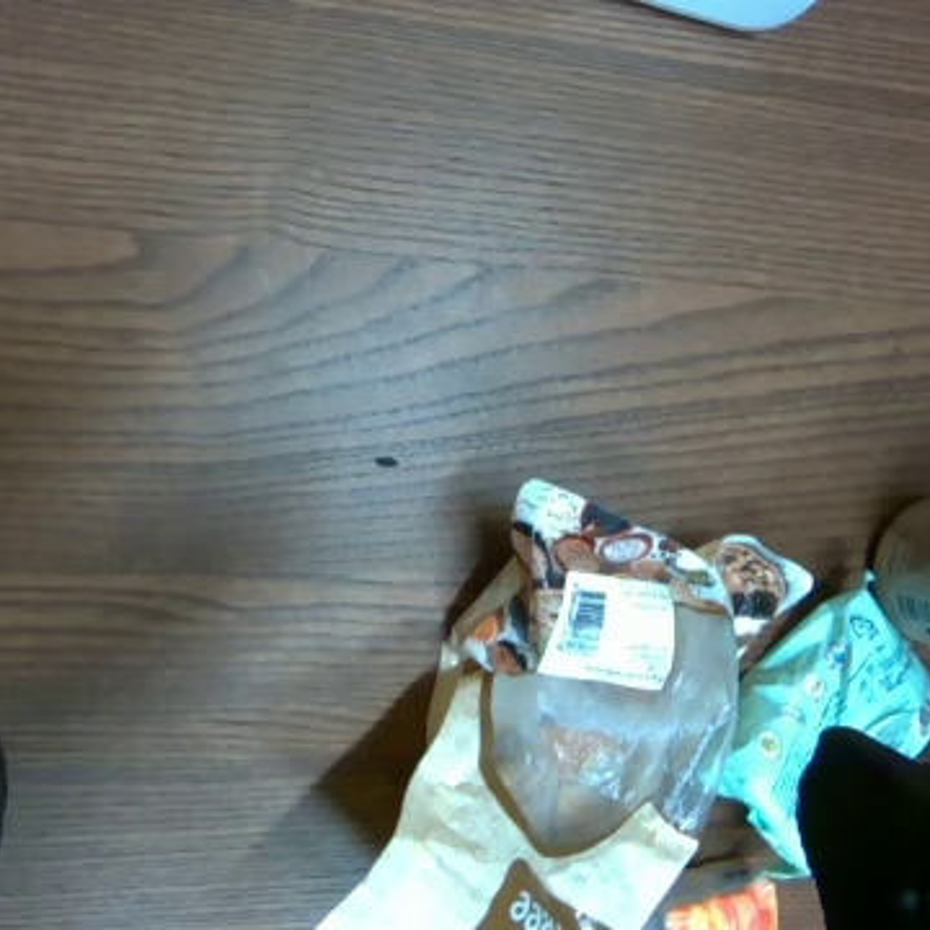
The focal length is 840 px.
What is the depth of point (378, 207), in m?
0.319
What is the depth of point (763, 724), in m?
0.338
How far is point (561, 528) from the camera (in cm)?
28.1
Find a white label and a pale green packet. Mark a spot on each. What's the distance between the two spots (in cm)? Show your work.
White label: pixel (613, 631), depth ≈ 29.1 cm
Pale green packet: pixel (843, 675), depth ≈ 34.8 cm
Offset across the image ≈ 11.5 cm
Depth offset = 34.8 - 29.1 = 5.7 cm
Total distance = √(offset across the image² + depth offset²) = √(11.5² + 5.7²) = 12.8 cm
